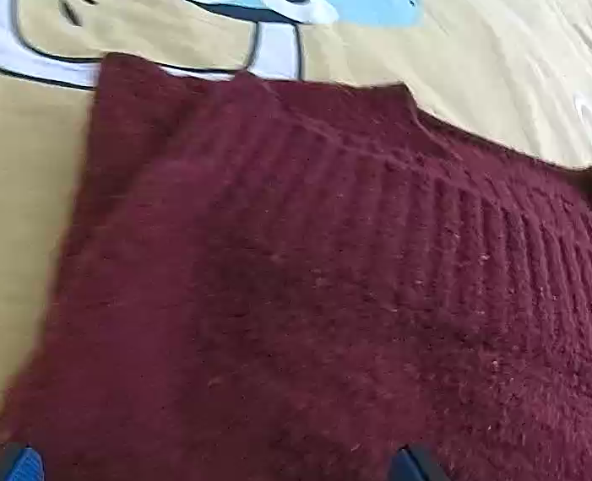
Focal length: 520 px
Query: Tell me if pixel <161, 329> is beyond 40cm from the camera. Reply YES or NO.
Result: NO
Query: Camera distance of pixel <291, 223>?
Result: 20.7cm
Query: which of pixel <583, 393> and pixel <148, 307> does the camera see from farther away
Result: Pixel <583, 393>
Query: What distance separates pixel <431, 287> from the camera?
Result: 20.8cm
